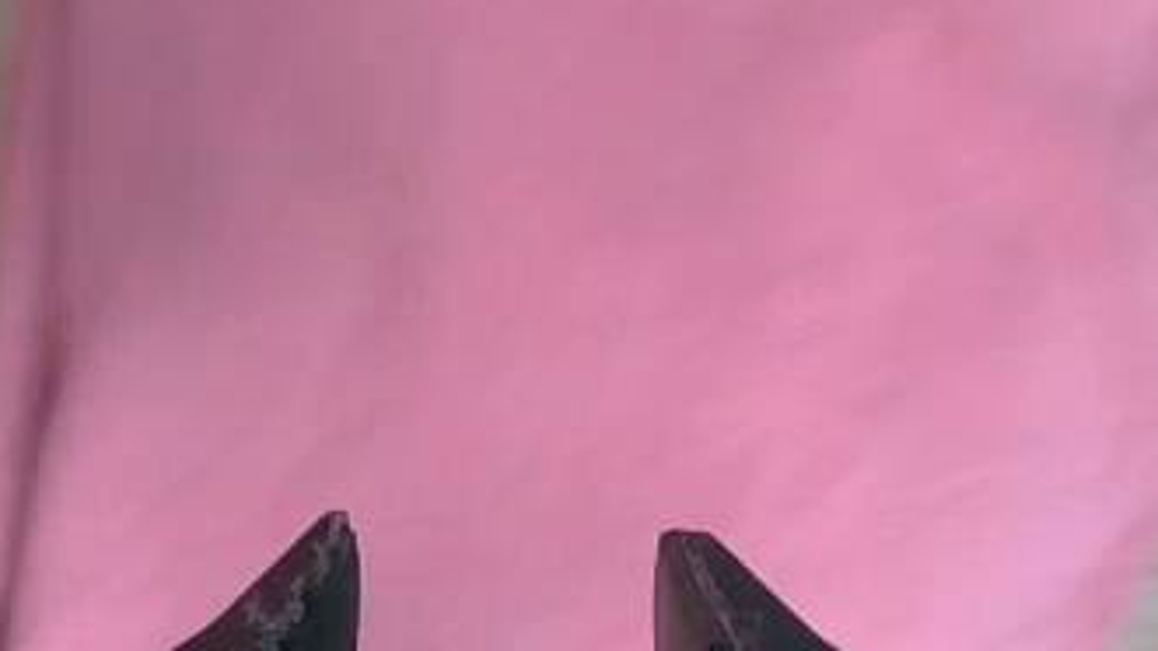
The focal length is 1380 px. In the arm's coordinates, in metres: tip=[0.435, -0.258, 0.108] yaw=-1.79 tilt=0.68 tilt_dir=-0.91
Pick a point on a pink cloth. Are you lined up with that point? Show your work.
Pink cloth: pixel (732, 36)
Going straight down, the gripper lands at: (268, 313)
Error right in the picture ≈ 0.081 m
Error up in the picture ≈ 0.040 m
Picture right, in the arm's axes = (cos(yaw), sin(yaw)) = (cos(-1.79), sin(-1.79)) = (-0.217, -0.976)
Picture up, in the arm's axes = (-sin(yaw), cos(yaw)) = (0.976, -0.217)
Move = error right · picture right + error up · picture up = 0.081 · (-0.217, -0.976) + 0.040 · (0.976, -0.217) = (0.021, -0.088) m
Target = tip + move = (0.435, -0.258) + (0.021, -0.088) = (0.456, -0.346) m
Distance to move = √(0.021² + (-0.088)²) = 0.090 m
Lined up (within 0.02 m)? 0.090 ≥ 0.02, so no
